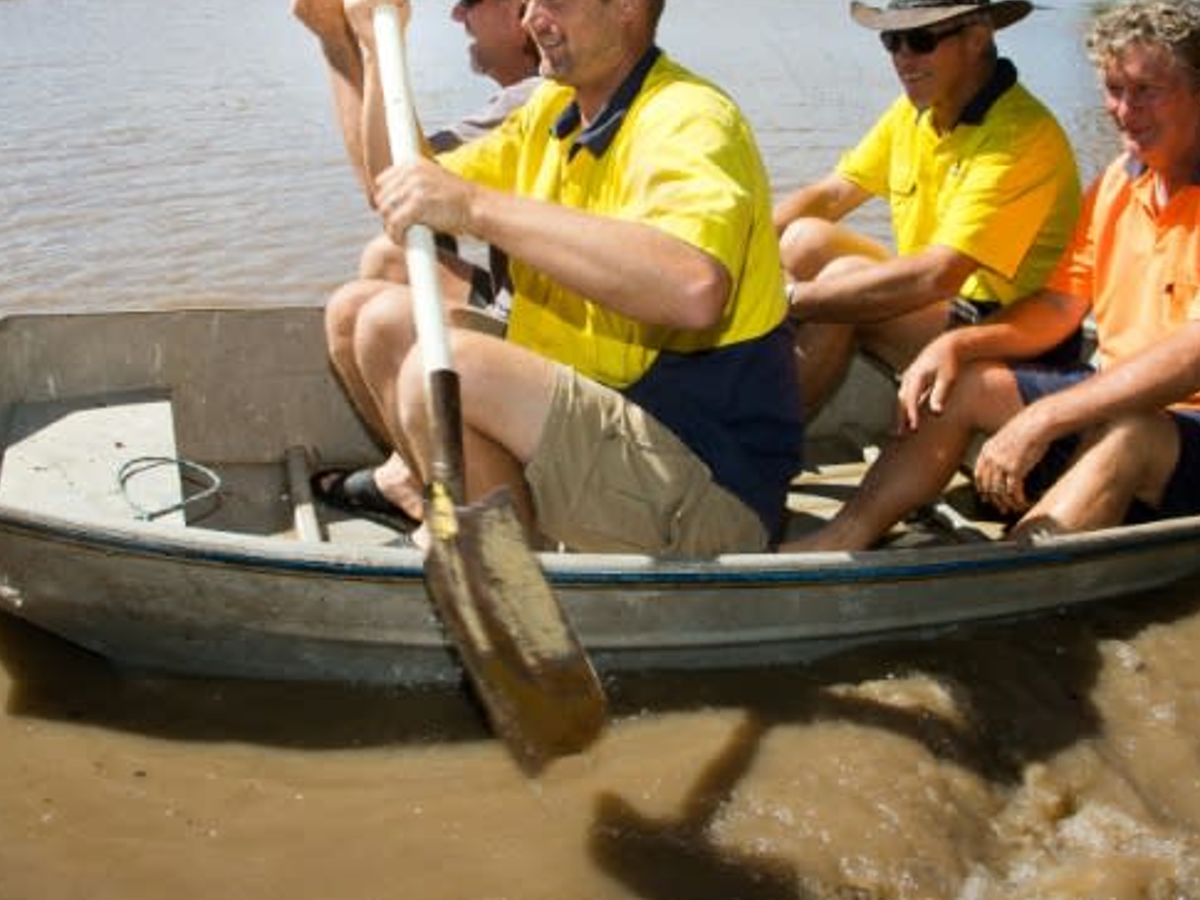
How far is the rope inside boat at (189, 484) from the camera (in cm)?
411.7
